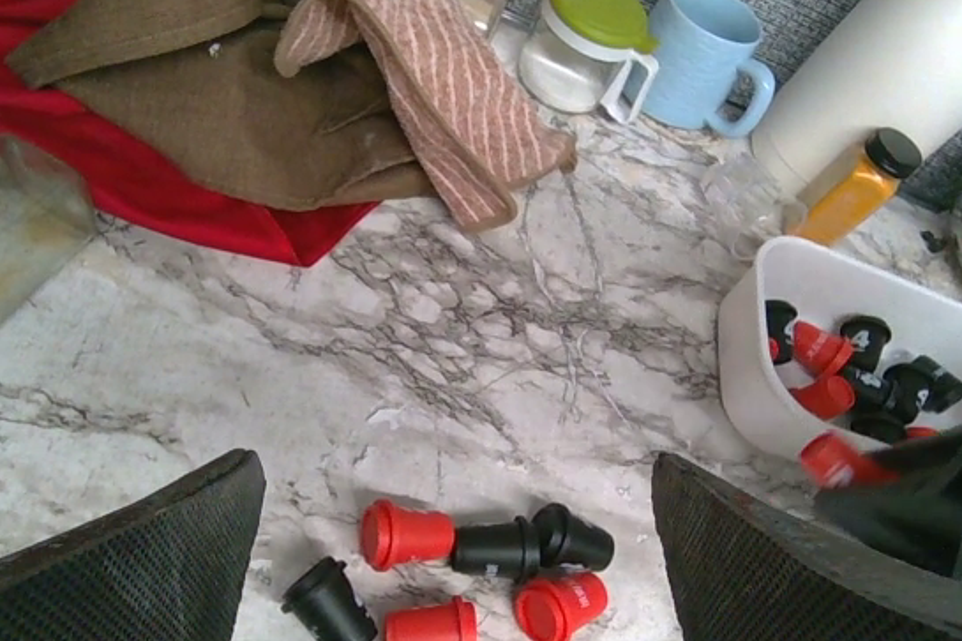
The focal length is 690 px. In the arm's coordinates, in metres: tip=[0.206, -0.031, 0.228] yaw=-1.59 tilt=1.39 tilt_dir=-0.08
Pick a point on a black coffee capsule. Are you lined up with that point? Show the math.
Black coffee capsule: pixel (323, 601)
Spot straight below the gripper: (312, 619)
Gap right in the image ≈ 0.004 m
Gap up in the image ≈ 0.008 m
Image right, in the arm's axes = (cos(yaw), sin(yaw)) = (cos(-1.59), sin(-1.59)) = (-0.019, -1.000)
Image up, in the arm's axes = (-sin(yaw), cos(yaw)) = (1.000, -0.019)
Move = gap right · image right + gap up · image up = 0.004 · (-0.019, -1.000) + 0.008 · (1.000, -0.019) = (0.008, -0.004) m
New position = tip + move = (0.206, -0.031) + (0.008, -0.004) = (0.214, -0.035) m
Length of the move = √(0.008² + (-0.004)²) = 0.009 m
Lined up (within 0.02 m)? 0.009 < 0.02, so yes
